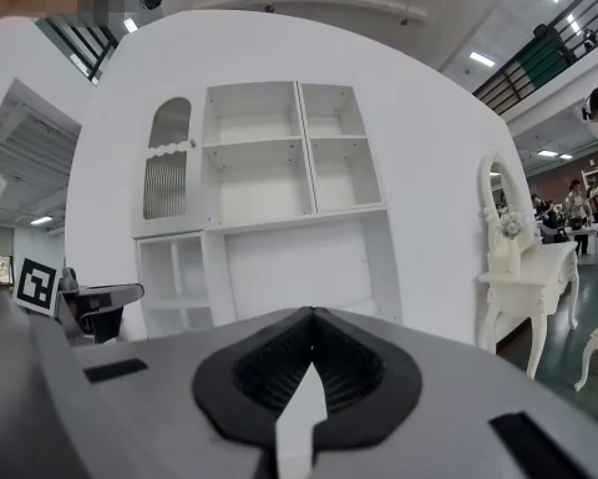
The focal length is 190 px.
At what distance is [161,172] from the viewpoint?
621 millimetres

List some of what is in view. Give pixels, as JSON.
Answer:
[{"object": "mirror", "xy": [493, 198]}, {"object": "dressing table", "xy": [528, 273]}]

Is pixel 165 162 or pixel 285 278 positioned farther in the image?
pixel 285 278

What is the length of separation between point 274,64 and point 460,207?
1.535 m

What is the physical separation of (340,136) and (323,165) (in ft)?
0.794

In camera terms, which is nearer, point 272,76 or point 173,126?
point 173,126

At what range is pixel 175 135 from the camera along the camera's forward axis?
0.639 meters

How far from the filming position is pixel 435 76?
1018 millimetres

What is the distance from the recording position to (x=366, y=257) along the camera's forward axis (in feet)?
3.114

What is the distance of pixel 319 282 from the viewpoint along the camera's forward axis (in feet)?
3.032

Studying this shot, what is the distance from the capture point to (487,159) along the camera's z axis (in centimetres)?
93.5

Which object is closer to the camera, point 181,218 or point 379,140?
point 181,218

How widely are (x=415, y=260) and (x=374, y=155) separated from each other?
61.3 centimetres

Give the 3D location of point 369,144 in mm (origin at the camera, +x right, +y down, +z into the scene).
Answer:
(298, -406, 707)

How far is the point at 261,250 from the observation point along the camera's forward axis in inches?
35.67

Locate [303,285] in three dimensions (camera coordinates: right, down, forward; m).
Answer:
(0.020, 0.223, 0.916)

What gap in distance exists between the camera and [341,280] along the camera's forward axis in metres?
0.934

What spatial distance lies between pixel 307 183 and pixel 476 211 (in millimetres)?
1239
